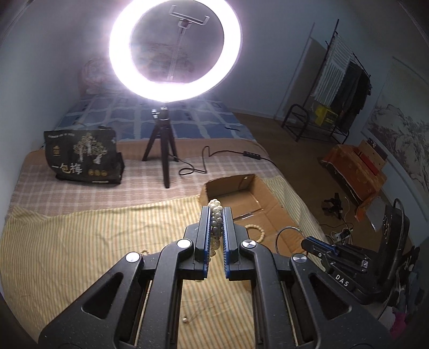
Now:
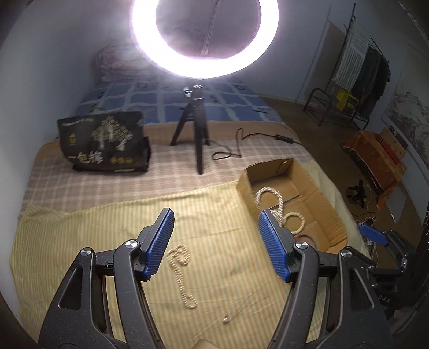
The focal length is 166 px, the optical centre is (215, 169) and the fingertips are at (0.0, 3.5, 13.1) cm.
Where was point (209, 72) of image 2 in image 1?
[174, 96]
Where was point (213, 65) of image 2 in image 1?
[177, 89]
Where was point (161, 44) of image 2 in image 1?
[132, 71]
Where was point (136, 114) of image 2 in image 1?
[110, 132]
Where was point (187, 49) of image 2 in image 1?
[155, 74]
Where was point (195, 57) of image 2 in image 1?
[161, 82]
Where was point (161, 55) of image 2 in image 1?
[132, 80]
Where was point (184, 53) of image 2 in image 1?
[152, 78]
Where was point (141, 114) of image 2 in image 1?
[115, 133]
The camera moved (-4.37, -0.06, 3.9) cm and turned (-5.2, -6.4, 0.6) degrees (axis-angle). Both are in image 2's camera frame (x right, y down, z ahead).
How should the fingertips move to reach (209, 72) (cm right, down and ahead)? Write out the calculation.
In image 1: (174, 96)
Lens distortion: too large to triangulate
Depth by eye ≈ 27.8 cm
Right of the camera ≈ -1.1 cm
Down from the camera ≈ -18.4 cm
Offset = (right, down, depth) - fingertips = (-1.1, -18.4, 27.8) - (0.0, 3.5, 13.1) = (-1.1, -21.9, 14.7) cm
If I closed now, would that point be between the fingertips? no
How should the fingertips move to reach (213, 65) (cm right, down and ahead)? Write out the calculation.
In image 1: (177, 89)
Lens distortion: too large to triangulate
Depth by eye ≈ 26.8 cm
Right of the camera ≈ -0.3 cm
Down from the camera ≈ -19.6 cm
Offset = (right, down, depth) - fingertips = (-0.3, -19.6, 26.8) - (0.0, 3.5, 13.1) = (-0.3, -23.1, 13.7) cm
If I closed now, would that point be between the fingertips? no
